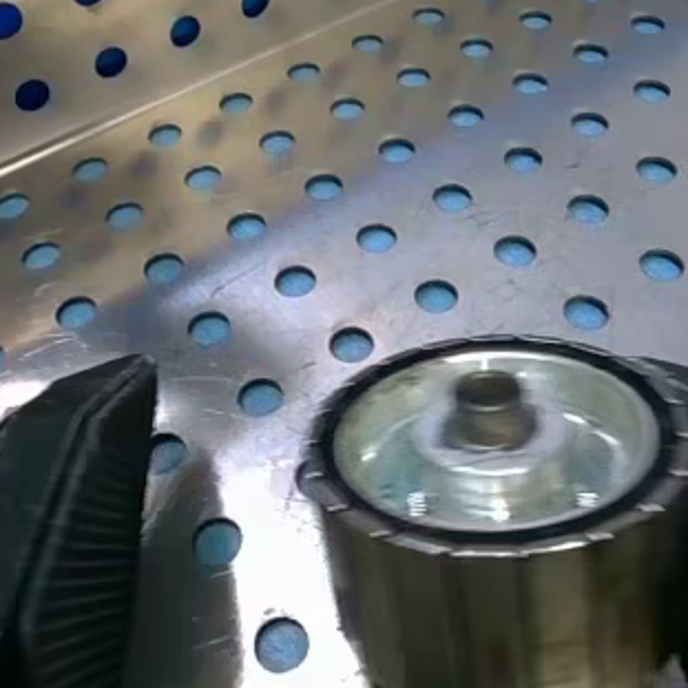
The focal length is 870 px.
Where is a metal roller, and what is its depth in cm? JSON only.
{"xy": [509, 532], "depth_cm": 7.2}
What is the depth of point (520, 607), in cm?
7.3
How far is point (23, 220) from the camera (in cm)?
14.6
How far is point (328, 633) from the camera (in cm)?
9.6
